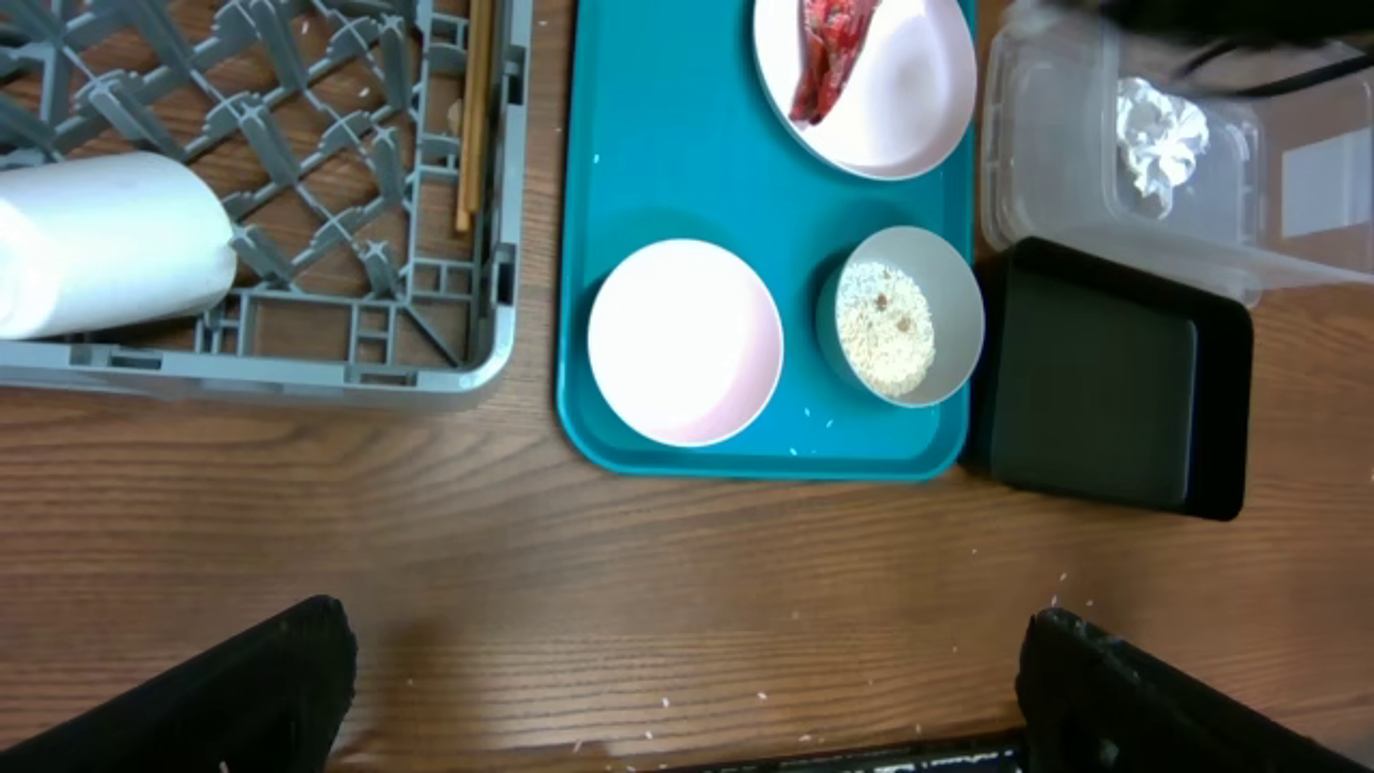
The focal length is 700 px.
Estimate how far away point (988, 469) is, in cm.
49.8
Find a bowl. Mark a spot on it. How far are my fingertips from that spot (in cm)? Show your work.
Where the fingertips would meet: pixel (682, 635), depth ≈ 9.5 cm
Bowl: pixel (683, 331), depth ≈ 43.3 cm
Forward = object depth − fingertip depth = 43.3 − 9.5 = 33.8 cm
Right of the fingertips ≈ -0.3 cm
Down from the fingertips ≈ -6.9 cm
Straight-line distance = √(forward² + right² + down²) = √(33.8² + (-0.3)² + (-6.9)²) = 34.5 cm
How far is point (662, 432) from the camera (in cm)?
40.6
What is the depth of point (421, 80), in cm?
39.5
